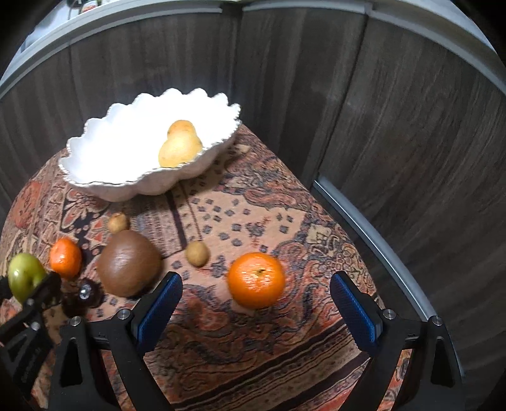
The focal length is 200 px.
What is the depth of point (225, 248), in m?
0.19
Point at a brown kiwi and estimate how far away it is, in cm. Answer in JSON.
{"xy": [129, 263], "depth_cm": 12.7}
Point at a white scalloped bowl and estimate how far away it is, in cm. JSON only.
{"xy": [111, 163], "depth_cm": 24.4}
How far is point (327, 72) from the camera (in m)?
0.23
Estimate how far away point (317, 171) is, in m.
0.36
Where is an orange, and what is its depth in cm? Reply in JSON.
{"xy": [255, 279], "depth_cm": 13.9}
